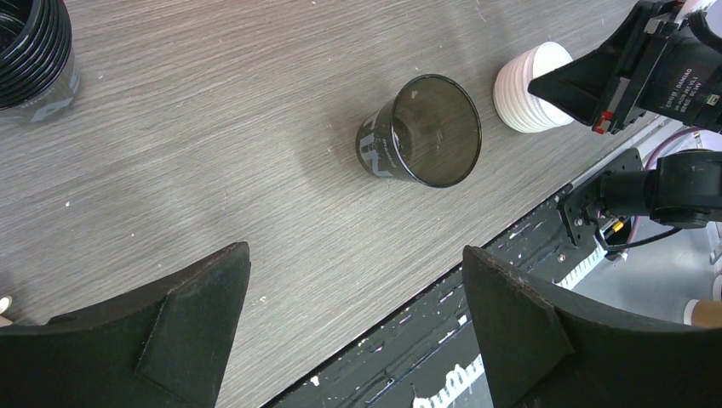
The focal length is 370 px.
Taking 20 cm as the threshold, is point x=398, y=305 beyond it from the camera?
Yes.
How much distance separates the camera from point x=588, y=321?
6.9 cm.
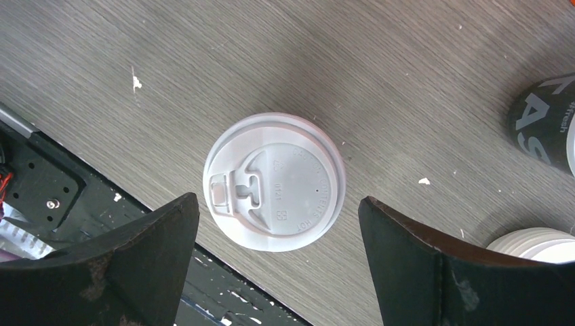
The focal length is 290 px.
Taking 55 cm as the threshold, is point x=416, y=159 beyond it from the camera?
No.
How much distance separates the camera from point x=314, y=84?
25.6 cm.
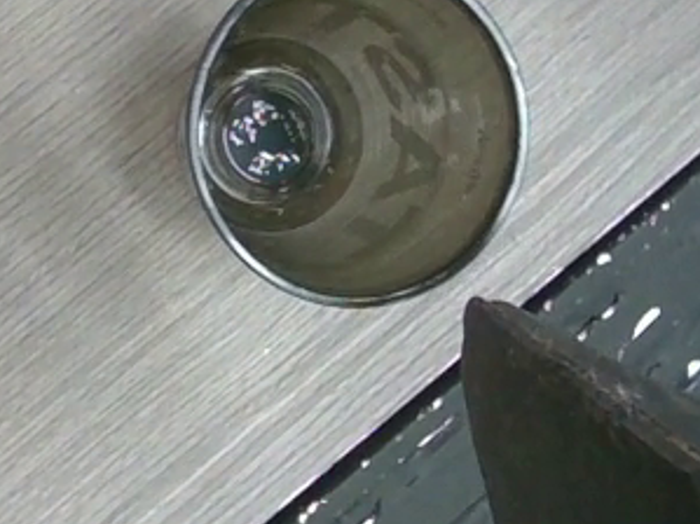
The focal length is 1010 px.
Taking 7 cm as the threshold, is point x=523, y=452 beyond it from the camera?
Yes.
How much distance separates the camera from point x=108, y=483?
33.5 cm.
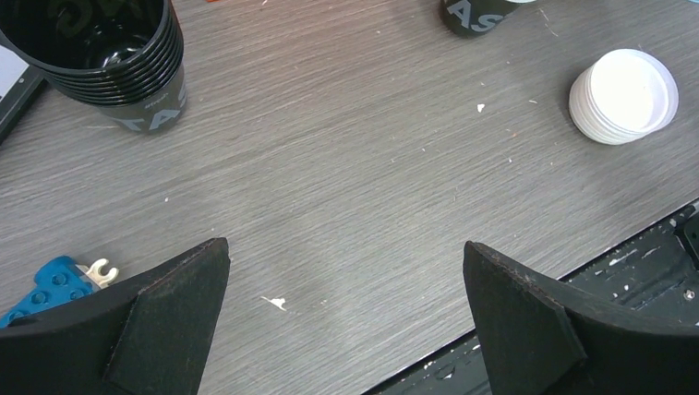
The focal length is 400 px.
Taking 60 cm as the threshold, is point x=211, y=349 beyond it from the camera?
No.
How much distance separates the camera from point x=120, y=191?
32.9 cm.
